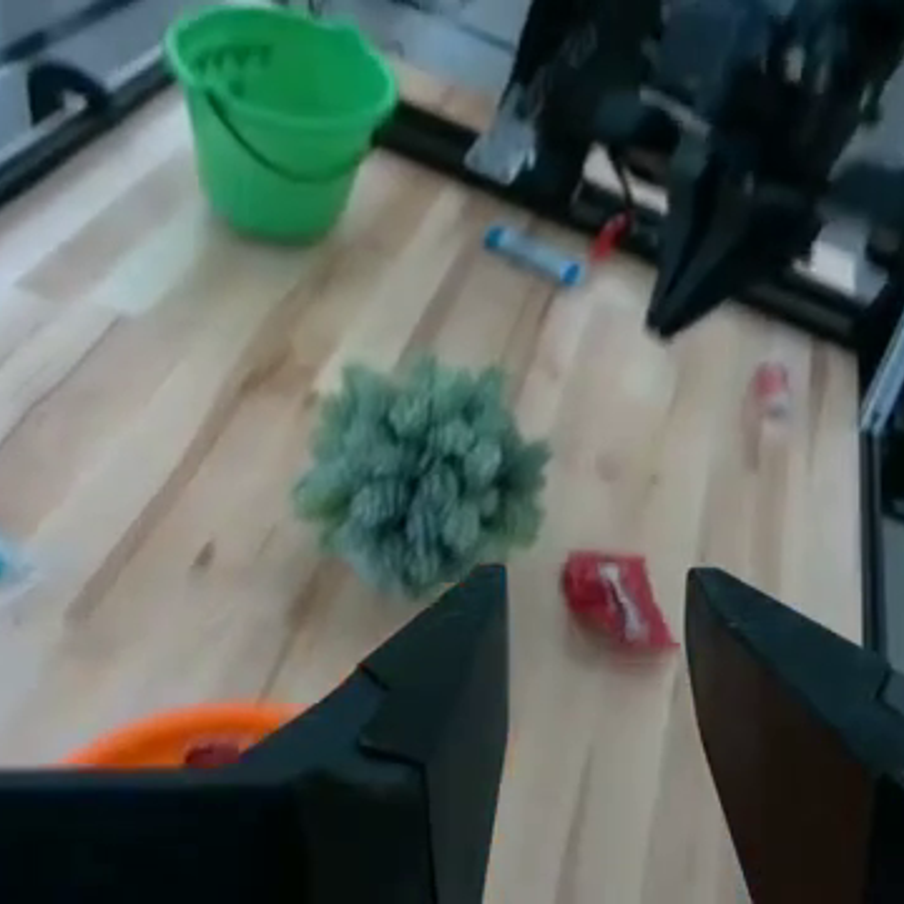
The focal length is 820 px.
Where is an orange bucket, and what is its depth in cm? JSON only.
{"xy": [199, 737], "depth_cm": 31.3}
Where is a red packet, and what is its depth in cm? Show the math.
Location: (606, 586)
Endpoints: (593, 553), (632, 652)
Size in the image = √((632 - 593)² + (652 - 553)²) = 106 px
Real size ≈ 7.2 cm
Depth = focal length × real size / size in the image = 820 × 7.2 / 106 = 55.7 cm
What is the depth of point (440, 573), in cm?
43.3
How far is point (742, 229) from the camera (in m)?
0.365
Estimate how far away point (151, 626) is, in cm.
45.6
